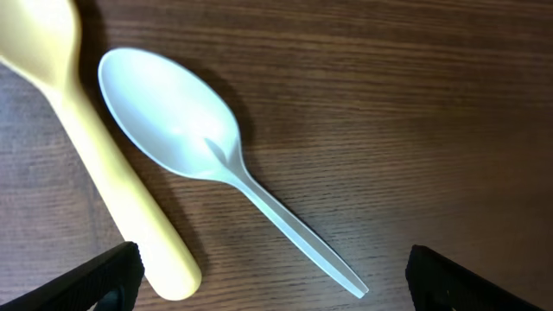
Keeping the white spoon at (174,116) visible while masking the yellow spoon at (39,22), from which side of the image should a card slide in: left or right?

left

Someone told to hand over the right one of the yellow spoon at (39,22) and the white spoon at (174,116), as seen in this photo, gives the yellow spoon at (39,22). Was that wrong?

yes

